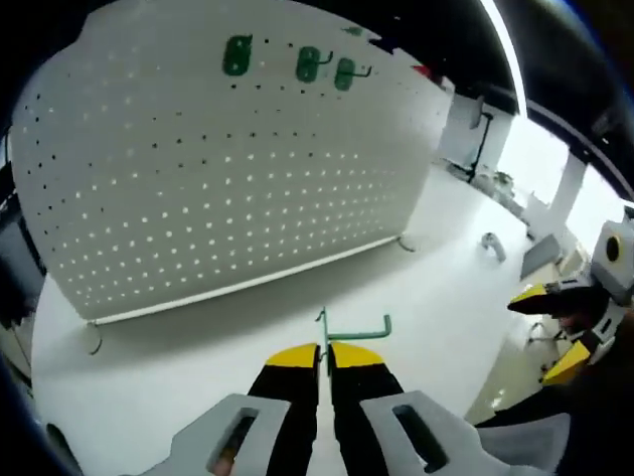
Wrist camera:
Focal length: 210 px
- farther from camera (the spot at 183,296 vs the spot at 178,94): The spot at 183,296
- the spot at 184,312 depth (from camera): 26cm
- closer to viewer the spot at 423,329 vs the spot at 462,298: The spot at 423,329
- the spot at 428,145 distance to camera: 37cm
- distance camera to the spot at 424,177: 43cm
